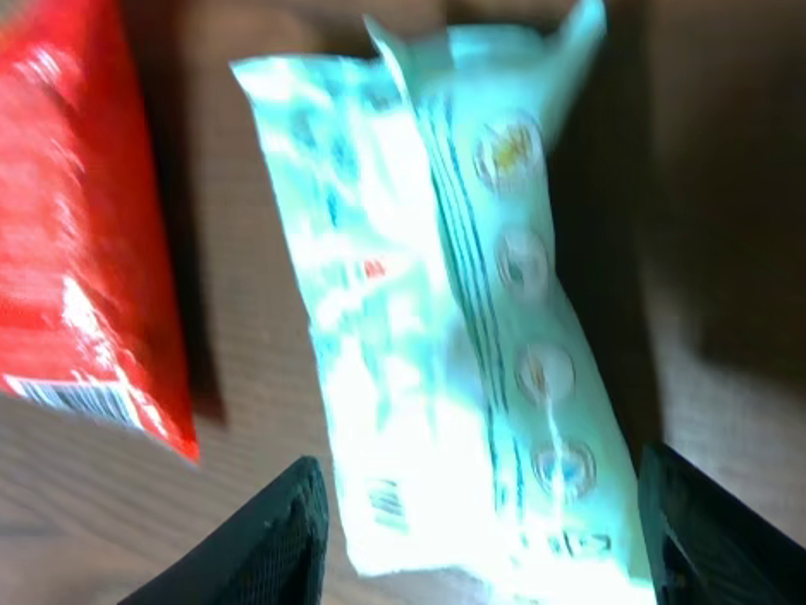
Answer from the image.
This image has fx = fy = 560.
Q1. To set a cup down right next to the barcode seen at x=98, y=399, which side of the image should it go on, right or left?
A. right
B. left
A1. B

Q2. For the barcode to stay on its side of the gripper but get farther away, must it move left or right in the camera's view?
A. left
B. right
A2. A

